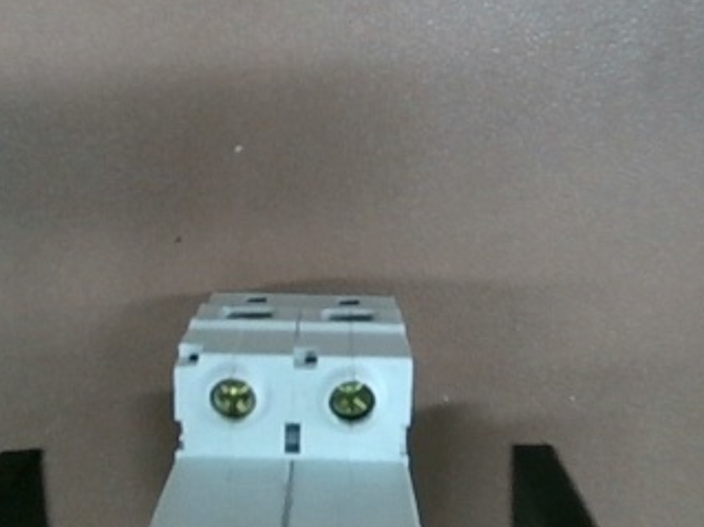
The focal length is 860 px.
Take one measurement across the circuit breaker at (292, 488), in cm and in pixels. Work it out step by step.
True size ≈ 3.5 cm
Edges: (166, 488), (411, 488)
Size in pixels = 411 - 166 = 245 px
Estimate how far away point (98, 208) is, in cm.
16.8
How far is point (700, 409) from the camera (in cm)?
17.2
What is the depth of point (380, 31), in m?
0.164
